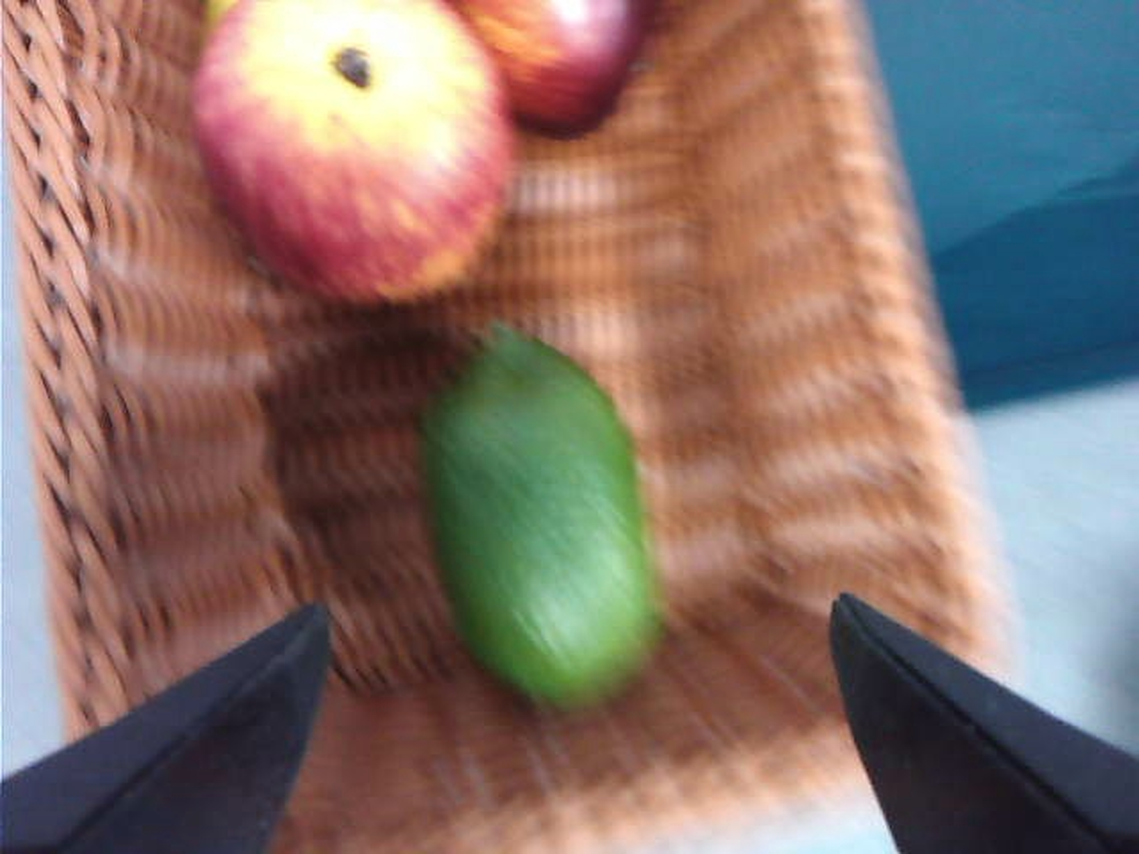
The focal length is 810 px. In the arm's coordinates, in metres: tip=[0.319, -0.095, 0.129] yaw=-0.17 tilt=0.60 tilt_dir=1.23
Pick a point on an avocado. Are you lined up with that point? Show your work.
Avocado: pixel (534, 525)
Going straight down, the gripper lands at: (561, 620)
Offset right in the image: about -0.005 m
Offset up in the image: about 0.019 m
Image right, in the arm's axes = (cos(yaw), sin(yaw)) = (cos(-0.17), sin(-0.17)) = (0.986, -0.169)
Image up, in the arm's axes = (-sin(yaw), cos(yaw)) = (0.169, 0.986)
Move = offset right * image right + offset up * image up = -0.005 * (0.986, -0.169) + 0.019 * (0.169, 0.986) = (-0.002, 0.020) m
New position = tip + move = (0.319, -0.095) + (-0.002, 0.020) = (0.317, -0.075) m
Distance to move = sqrt((-0.002)^2 + 0.020^2) = 0.02010 m
Lined up (within 0.02 m)? 0.02010 >= 0.02, so no
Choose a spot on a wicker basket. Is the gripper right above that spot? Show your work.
Wicker basket: pixel (72, 445)
Going straight down, the gripper lands at: (561, 620)
Offset right in the image: about -0.097 m
Offset up in the image: about 0.034 m
Image right, in the arm's axes = (cos(yaw), sin(yaw)) = (cos(-0.17), sin(-0.17)) = (0.986, -0.169)
Image up, in the arm's axes = (-sin(yaw), cos(yaw)) = (0.169, 0.986)
Move = offset right * image right + offset up * image up = -0.097 * (0.986, -0.169) + 0.034 * (0.169, 0.986) = (-0.090, 0.050) m
New position = tip + move = (0.319, -0.095) + (-0.090, 0.050) = (0.229, -0.045) m
Distance to move = sqrt((-0.090)^2 + 0.050^2) = 0.103 m
Lined up (within 0.02 m)? 0.103 >= 0.02, so no
